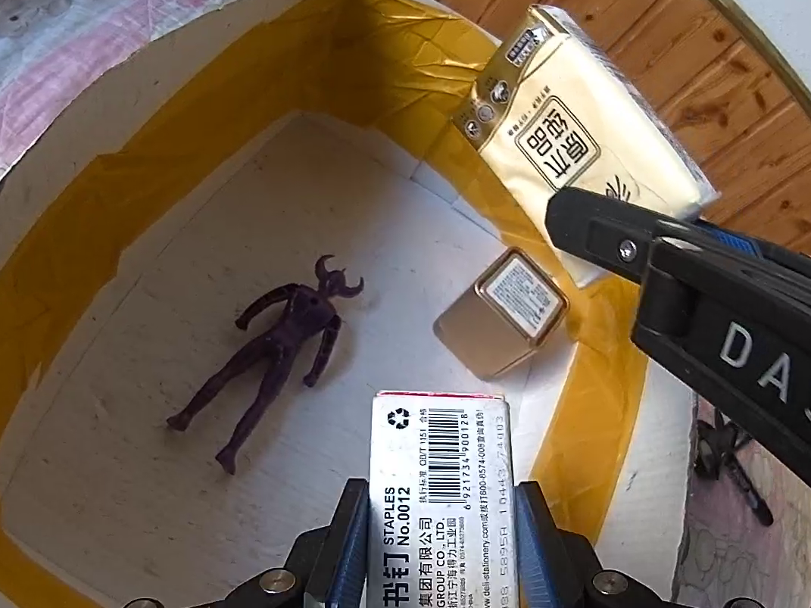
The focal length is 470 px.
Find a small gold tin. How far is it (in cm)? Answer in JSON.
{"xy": [515, 306], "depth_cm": 23.1}
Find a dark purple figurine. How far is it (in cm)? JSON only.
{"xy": [309, 313], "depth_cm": 21.6}
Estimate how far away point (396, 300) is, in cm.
25.9
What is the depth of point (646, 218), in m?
0.098
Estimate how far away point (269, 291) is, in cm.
20.8
